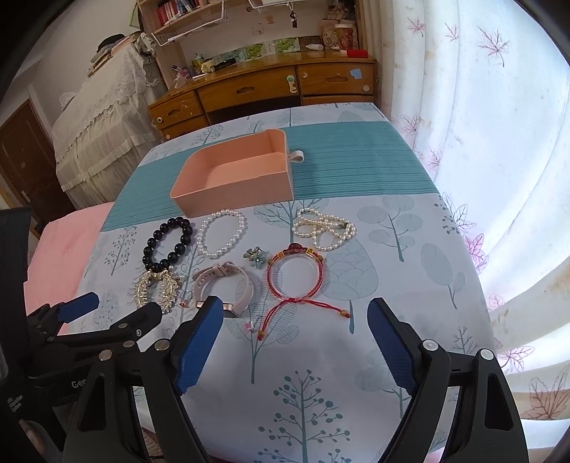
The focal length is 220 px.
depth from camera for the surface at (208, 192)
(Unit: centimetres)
Depth: 28 centimetres.
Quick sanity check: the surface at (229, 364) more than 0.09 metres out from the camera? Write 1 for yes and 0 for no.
1
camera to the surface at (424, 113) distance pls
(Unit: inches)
Close to 17 inches.
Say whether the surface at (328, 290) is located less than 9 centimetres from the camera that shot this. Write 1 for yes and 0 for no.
0
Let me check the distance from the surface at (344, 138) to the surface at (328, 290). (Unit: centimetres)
Around 30 centimetres.
